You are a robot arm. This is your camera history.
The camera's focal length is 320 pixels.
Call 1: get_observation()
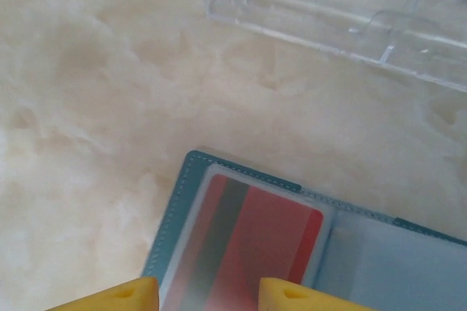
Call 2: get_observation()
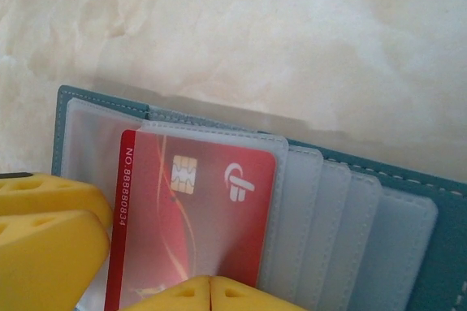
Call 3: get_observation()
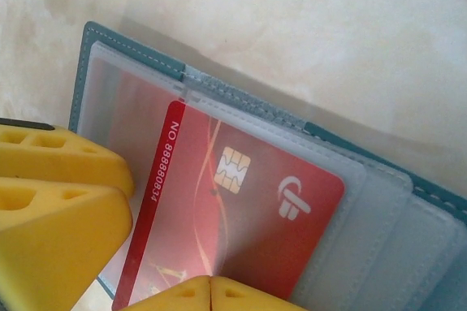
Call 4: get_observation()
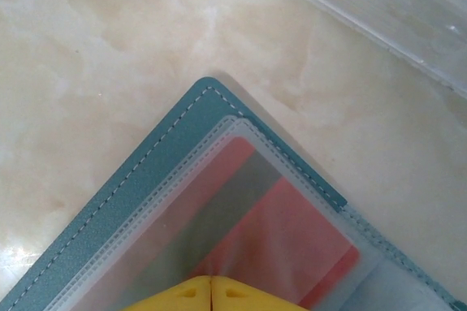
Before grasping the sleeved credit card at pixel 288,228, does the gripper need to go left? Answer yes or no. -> no
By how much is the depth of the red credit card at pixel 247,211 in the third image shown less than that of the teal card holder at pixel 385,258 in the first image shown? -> 2.0 inches
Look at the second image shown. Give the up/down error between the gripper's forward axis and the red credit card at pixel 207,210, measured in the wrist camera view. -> up by 0.9 inches
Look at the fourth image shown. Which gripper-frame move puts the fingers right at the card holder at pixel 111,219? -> left by 1.2 inches, then up by 0.6 inches, then forward by 0.6 inches
